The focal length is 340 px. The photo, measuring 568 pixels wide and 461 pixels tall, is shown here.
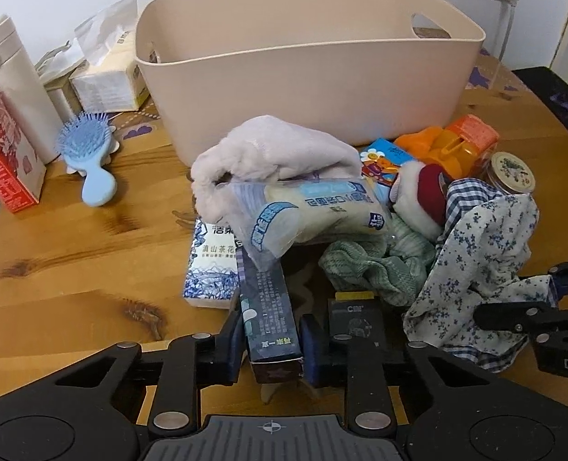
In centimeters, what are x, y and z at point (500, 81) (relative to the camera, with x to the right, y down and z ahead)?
(32.6, -22.5, 40.1)

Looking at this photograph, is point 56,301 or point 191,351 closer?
point 191,351

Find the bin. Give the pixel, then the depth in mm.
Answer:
(311, 73), 213 mm

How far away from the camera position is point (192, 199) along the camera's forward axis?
0.279 metres

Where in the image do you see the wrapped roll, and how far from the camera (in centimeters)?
(311,214), 18.3 centimeters

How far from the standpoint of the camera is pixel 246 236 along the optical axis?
0.164m

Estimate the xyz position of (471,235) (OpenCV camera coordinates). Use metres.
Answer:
(0.110, 0.002, 0.179)

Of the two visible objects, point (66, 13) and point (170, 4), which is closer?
point (170, 4)

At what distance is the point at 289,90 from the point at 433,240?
0.143 m

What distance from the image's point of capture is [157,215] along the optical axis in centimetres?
27.2

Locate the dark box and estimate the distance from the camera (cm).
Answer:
(269, 306), 14.1 cm

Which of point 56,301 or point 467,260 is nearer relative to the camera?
point 467,260

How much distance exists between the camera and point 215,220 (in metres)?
0.184

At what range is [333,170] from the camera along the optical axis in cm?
21.6

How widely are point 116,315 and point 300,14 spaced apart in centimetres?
37.7

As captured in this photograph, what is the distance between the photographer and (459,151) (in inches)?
9.56

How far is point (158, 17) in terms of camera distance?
29.4cm

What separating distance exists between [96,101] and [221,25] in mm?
172

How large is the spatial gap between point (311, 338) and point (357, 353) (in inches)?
0.99

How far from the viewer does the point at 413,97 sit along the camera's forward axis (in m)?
0.256
